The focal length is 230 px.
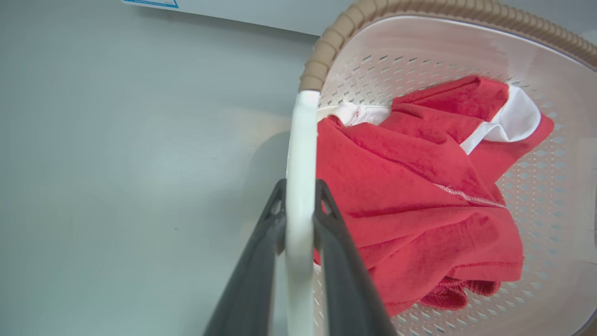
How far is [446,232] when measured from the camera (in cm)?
15.3

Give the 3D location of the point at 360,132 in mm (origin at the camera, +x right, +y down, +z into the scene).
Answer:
(48, -36, 178)

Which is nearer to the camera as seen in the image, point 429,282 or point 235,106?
point 429,282

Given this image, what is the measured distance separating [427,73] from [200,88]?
18.8 cm

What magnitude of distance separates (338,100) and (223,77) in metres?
0.106

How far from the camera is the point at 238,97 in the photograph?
211 mm

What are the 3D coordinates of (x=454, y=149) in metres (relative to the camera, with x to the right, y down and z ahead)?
(0.119, -0.022, 0.173)

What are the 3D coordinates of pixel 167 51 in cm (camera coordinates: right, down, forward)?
(-11.1, -10.7, 19.0)

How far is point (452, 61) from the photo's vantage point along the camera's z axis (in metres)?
0.163

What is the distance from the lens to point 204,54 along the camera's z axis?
0.652 feet

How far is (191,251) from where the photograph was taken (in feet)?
0.671

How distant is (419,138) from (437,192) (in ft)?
0.140

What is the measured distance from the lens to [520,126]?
0.598ft

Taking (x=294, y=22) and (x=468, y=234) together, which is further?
(x=294, y=22)

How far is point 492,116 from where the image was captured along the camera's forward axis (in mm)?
182

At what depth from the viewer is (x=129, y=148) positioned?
18.9cm

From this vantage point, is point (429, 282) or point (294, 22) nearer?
point (429, 282)

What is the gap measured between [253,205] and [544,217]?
0.286 metres

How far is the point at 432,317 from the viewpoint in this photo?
20.2 centimetres

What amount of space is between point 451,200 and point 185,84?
231 millimetres

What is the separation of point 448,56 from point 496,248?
13.8cm
